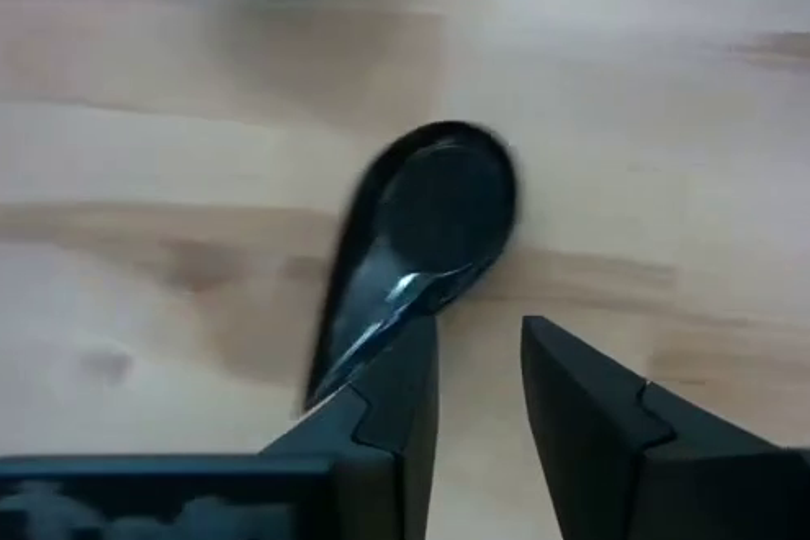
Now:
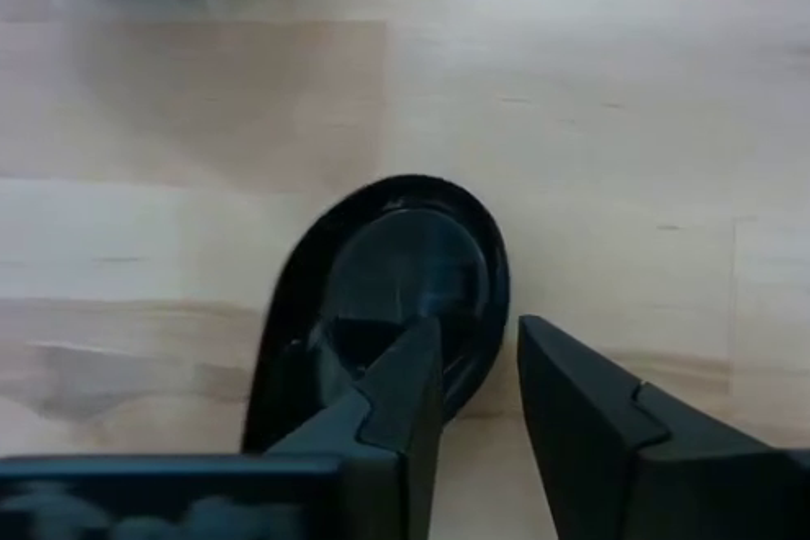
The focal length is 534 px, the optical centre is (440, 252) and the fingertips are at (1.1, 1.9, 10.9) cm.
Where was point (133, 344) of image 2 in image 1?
[239, 238]
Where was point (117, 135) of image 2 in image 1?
[237, 87]
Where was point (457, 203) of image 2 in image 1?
[485, 145]
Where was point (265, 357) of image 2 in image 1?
[340, 263]
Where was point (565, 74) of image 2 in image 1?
[568, 56]
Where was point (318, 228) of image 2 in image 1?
[383, 160]
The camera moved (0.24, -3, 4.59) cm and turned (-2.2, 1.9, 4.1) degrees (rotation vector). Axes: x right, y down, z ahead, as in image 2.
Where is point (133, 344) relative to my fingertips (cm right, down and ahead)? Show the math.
Same point in image 1: (239, 238)
Lens distortion: small
Corrected for the turn = (239, 238) rotated by (2.2, -1.9, -4.1) degrees = (217, 232)
Disparity in y = 232 - 344 = -112 px
Pixels from centre = 232 - 252 = -20 px
Depth = (focal length * move down - pixels from centre * move ahead) / disparity = (534 * (-3) - (-20) * 4.59) / (-112) = (-1602 - (-91.8)) / (-112) = -1510.2 / (-112) = 13.5 cm
Right of the camera = (x - centre x) * depth / focal length = (133 - 440) * 13.5 / 534 = -7.8 cm
Down from the camera = (y - centre y) * depth / focal length = (344 - 252) * 13.5 / 534 = 2.3 cm
Offset = (right, down, depth) - fingertips = (-7.8, 2.3, 13.5) - (1.1, 1.9, 10.9) = (-8.9, 0.4, 2.6) cm
Is that point where the fingertips would close? no
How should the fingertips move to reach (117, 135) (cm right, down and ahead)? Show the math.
Same point in image 1: (237, 87)
Lens distortion: small
Corrected for the turn = (237, 87) rotated by (2.2, -1.9, -4.1) degrees = (201, 78)
Disparity in x = 201 - 117 = 84 px
Pixels from centre = 201 - 440 = -239 px
Depth = (focal length * move right - pixels from centre * move ahead) / disparity = (534 * 0.24 - (-239) * 4.59) / 84 = (128.16 - (-1097.01)) / 84 = 1225.17 / 84 = 14.6 cm
Right of the camera ~ -9.0 cm
Down from the camera ~ -3.3 cm
Offset = (right, down, depth) - fingertips = (-9.0, -3.3, 14.6) - (1.1, 1.9, 10.9) = (-10.1, -5.2, 3.7) cm
Is that point where the fingertips would close? no
